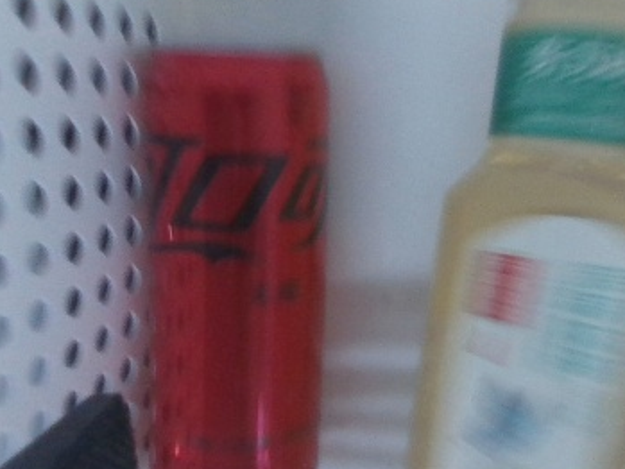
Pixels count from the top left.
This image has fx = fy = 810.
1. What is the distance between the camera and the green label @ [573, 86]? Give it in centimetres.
Its depth is about 19.7 cm.
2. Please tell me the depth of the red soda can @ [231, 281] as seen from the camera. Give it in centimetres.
The red soda can @ [231, 281] sits about 23.0 cm away.
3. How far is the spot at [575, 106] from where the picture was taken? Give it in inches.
Roughly 7.8 in from the viewpoint.
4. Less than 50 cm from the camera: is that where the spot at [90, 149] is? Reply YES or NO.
YES
